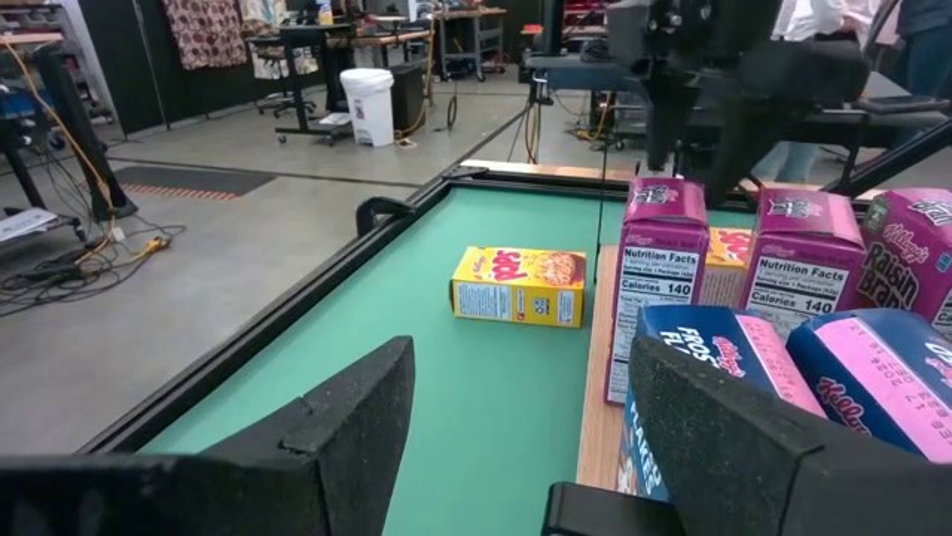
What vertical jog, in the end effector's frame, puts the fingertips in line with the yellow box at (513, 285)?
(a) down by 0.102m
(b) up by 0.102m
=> (a) down by 0.102m
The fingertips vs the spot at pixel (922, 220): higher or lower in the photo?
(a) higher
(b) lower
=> (b) lower
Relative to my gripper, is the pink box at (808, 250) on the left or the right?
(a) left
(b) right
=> (b) right
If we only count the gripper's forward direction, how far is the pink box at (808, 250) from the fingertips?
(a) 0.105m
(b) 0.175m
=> (a) 0.105m
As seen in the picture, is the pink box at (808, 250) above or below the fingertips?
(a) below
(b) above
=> (b) above
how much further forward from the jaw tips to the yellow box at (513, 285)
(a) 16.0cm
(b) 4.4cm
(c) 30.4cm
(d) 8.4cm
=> (c) 30.4cm
